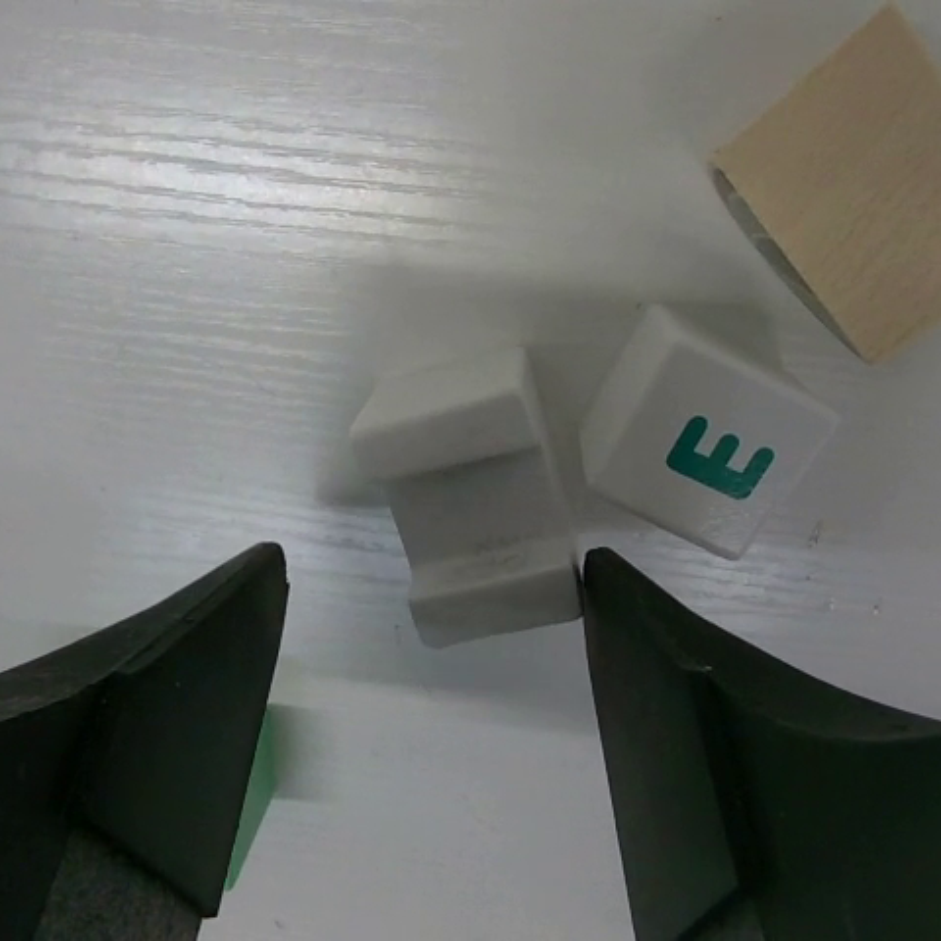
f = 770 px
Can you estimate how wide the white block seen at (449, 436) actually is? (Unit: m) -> 0.030 metres
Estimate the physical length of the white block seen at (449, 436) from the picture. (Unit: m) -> 0.050 metres
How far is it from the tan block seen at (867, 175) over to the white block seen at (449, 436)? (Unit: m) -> 0.074 metres
